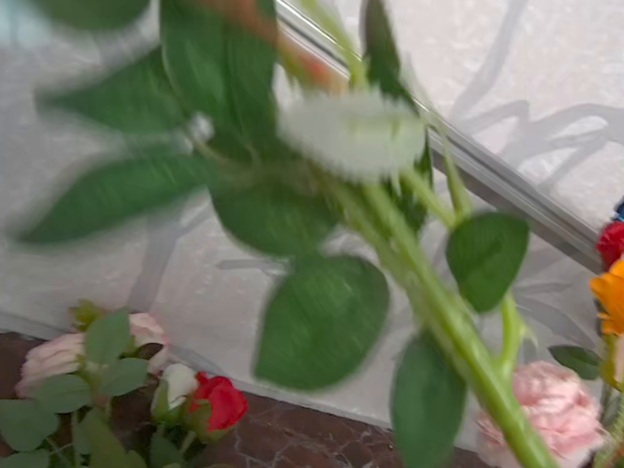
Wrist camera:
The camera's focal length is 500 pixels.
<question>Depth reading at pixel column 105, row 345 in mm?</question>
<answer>506 mm</answer>
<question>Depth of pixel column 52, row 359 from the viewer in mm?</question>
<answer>496 mm</answer>
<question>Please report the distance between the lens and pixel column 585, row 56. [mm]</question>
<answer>515 mm</answer>
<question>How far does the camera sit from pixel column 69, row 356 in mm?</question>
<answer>503 mm</answer>
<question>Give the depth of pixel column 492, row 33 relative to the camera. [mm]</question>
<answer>496 mm</answer>
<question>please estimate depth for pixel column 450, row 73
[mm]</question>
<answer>514 mm</answer>
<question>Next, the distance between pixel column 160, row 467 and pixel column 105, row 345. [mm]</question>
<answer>118 mm</answer>
